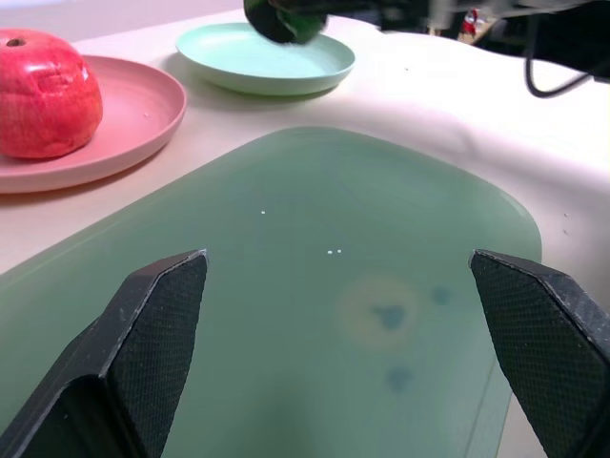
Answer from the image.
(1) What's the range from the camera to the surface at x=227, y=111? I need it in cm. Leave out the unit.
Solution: 33.5
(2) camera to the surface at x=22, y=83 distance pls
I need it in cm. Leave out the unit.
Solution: 20.6
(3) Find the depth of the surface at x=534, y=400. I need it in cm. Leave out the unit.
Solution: 7.5
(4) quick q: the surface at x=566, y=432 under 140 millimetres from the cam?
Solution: yes
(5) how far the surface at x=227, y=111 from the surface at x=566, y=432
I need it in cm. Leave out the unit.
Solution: 32.6
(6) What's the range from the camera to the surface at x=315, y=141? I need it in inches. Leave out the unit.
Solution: 11.8
